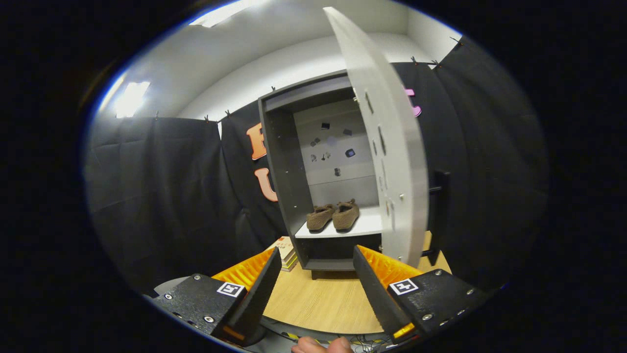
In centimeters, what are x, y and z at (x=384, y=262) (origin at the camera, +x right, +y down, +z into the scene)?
(5.4, 7.4, 10.7)

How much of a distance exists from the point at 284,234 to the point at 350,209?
0.698 m

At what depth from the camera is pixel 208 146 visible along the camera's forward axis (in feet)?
3.227

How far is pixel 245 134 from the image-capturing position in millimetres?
983

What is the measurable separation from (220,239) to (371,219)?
100.7cm

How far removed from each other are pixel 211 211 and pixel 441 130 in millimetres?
1568

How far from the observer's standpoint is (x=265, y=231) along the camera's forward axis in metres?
1.107

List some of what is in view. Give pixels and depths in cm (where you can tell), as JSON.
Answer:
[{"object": "pale shelf", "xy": [365, 226], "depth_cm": 52.2}, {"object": "bench", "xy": [318, 304]}]

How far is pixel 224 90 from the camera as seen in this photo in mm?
1283

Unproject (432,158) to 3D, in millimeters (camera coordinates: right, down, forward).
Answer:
(653, -162, 739)

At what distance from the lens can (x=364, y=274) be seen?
0.108 m

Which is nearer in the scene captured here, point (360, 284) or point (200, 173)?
point (360, 284)

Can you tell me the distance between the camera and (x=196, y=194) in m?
0.850

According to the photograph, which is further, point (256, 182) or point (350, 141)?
point (256, 182)

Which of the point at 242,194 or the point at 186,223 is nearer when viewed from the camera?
the point at 186,223

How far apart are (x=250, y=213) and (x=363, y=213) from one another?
2.718 feet

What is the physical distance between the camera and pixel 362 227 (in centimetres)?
52.2

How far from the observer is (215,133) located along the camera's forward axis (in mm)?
1056
